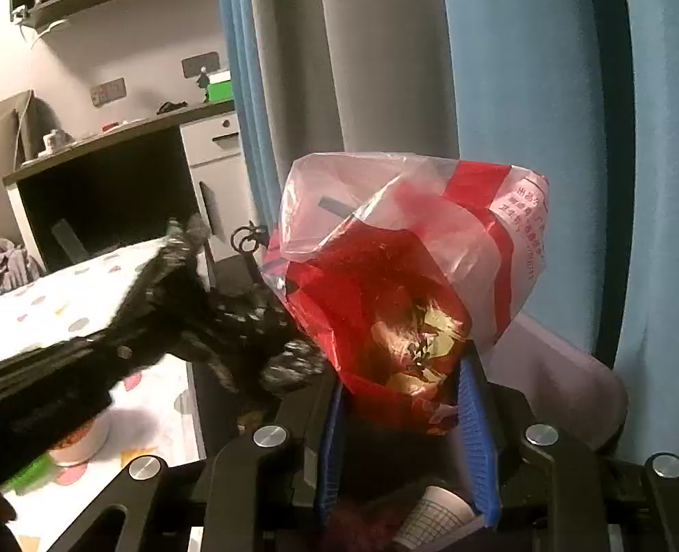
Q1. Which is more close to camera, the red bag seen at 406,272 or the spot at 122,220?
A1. red bag seen at 406,272

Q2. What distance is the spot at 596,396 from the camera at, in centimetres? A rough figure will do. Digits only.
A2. 21

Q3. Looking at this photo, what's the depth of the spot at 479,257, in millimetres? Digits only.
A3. 105

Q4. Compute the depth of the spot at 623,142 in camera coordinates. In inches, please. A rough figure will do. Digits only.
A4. 7

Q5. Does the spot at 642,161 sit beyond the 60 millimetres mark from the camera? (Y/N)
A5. Y.

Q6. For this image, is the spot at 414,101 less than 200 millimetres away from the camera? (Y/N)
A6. N.

